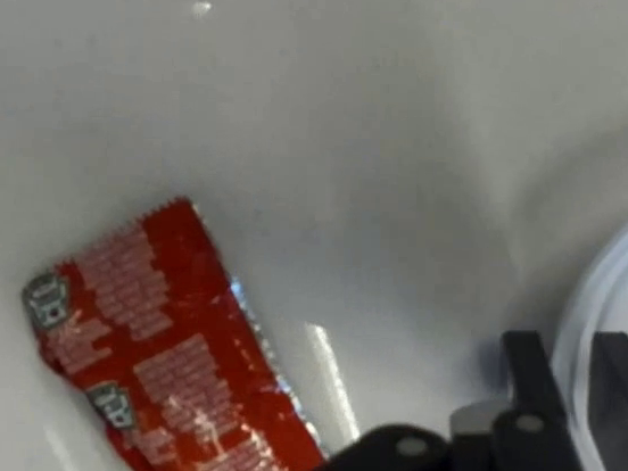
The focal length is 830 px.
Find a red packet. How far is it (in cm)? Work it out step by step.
Pixel: (178, 368)
Endpoints: (100, 418), (258, 329)
Size in the image = √((258 − 100)² + (418 − 329)²) = 181 px
Actual size ≈ 3.2 cm
Distance = focal length × actual size ÷ size in the image = 830 × 3.2 ÷ 181 = 14.7 cm
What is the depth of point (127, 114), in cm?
14.4
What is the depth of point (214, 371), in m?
0.153
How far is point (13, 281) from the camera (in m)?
0.150
